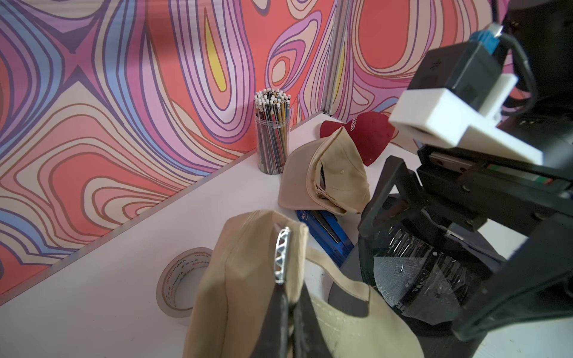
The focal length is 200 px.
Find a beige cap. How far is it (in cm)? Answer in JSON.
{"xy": [331, 155], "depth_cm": 48.0}
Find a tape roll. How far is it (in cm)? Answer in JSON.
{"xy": [194, 259], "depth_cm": 34.4}
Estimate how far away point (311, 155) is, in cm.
49.1
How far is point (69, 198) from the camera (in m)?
0.349
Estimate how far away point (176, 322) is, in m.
0.308
